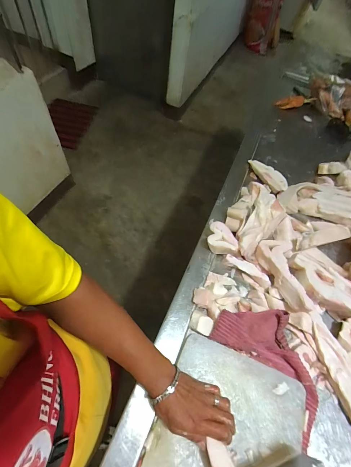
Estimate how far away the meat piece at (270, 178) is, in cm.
73.5
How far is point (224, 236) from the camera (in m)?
0.551
